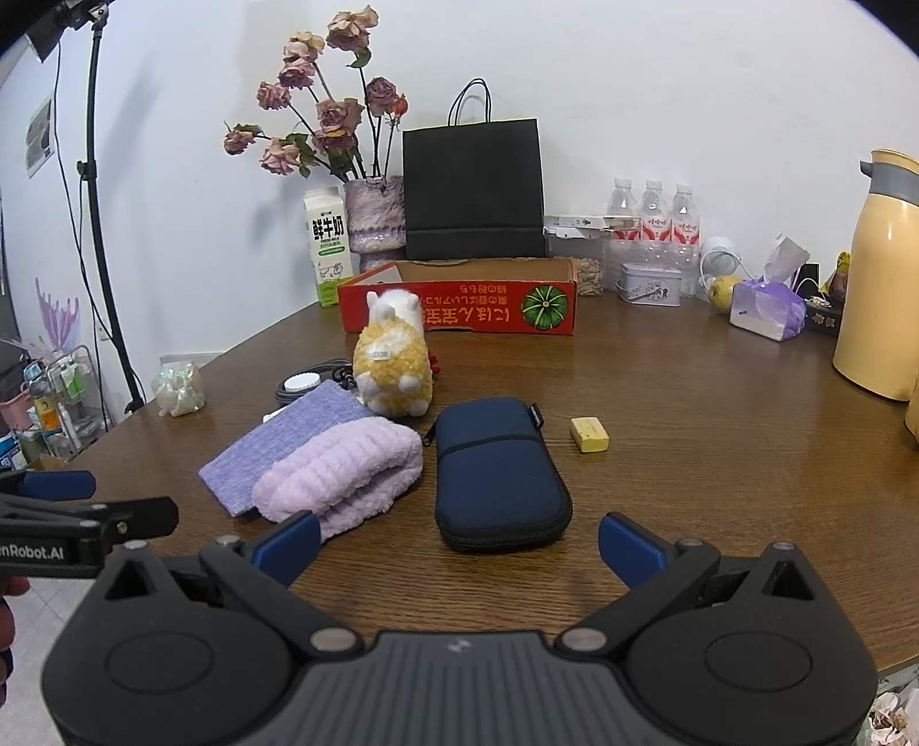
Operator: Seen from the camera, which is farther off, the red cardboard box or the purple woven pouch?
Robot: the red cardboard box
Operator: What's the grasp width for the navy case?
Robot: 7.0 centimeters
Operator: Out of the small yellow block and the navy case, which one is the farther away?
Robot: the small yellow block
